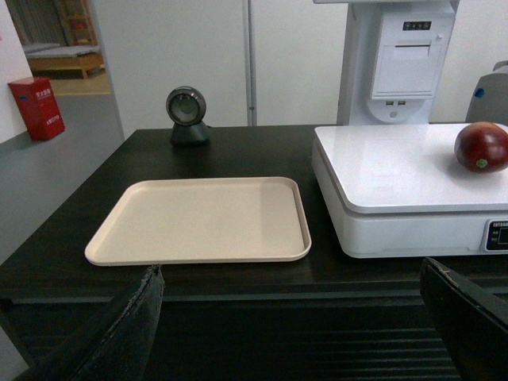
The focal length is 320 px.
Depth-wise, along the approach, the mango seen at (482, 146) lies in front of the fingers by 11.6 in.
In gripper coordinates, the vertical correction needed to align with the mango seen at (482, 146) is 3.0 in down.
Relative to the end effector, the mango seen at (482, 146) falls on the right.
